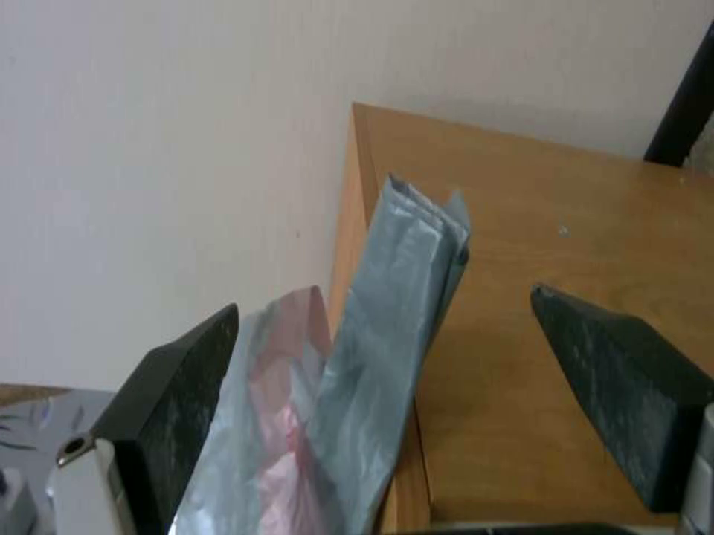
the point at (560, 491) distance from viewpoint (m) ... 0.144
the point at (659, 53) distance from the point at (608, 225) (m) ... 0.242
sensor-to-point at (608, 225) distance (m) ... 0.291
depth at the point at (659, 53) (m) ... 0.410
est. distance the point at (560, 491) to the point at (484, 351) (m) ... 0.058
